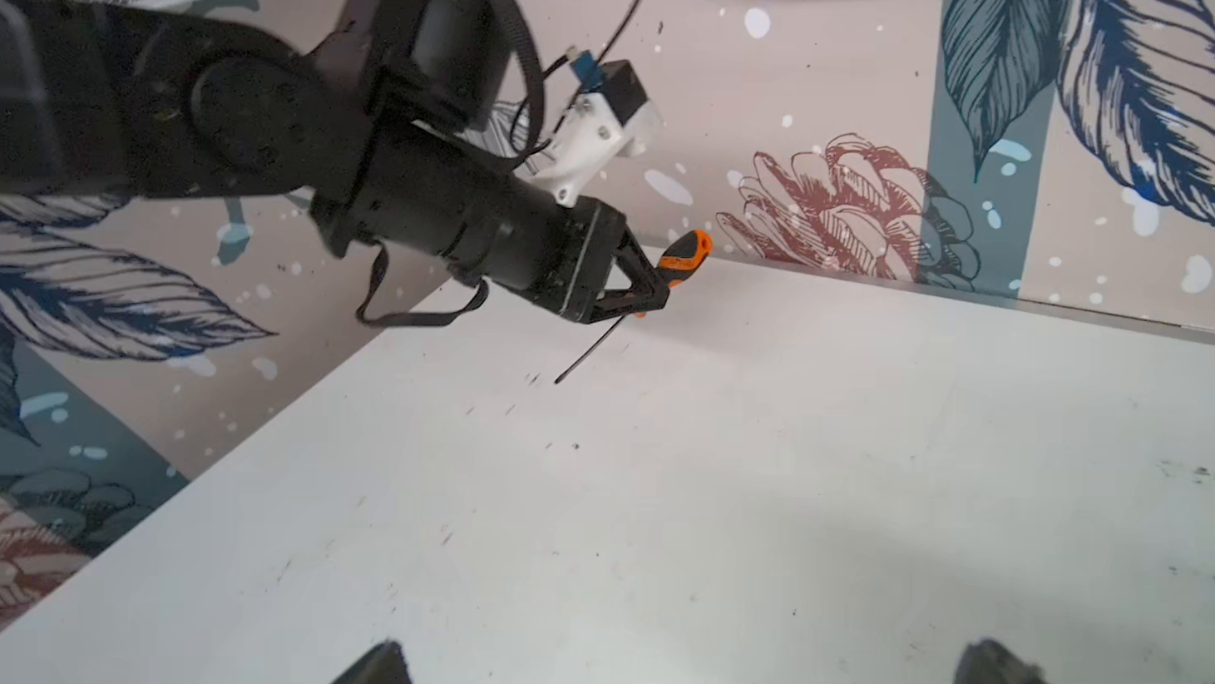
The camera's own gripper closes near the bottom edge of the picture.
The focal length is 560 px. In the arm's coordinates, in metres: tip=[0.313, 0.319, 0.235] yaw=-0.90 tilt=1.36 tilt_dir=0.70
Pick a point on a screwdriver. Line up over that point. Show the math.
Screwdriver: pixel (669, 267)
Going straight down, the gripper lands: below the image
Error right in the image ≈ -0.025 m
Error up in the image ≈ 0.310 m
Image right, in the arm's axes = (cos(yaw), sin(yaw)) = (cos(-0.90), sin(-0.90)) = (0.622, -0.783)
Image up, in the arm's axes = (-sin(yaw), cos(yaw)) = (0.783, 0.622)
Move = error right × image right + error up × image up = -0.025 × (0.622, -0.783) + 0.310 × (0.783, 0.622) = (0.227, 0.212) m
Target = tip + move = (0.313, 0.319) + (0.227, 0.212) = (0.540, 0.531) m
Length of the move = √(0.227² + 0.212²) = 0.311 m
Lined up to begin with (within 0.02 m)? 0.311 ≥ 0.02, so no
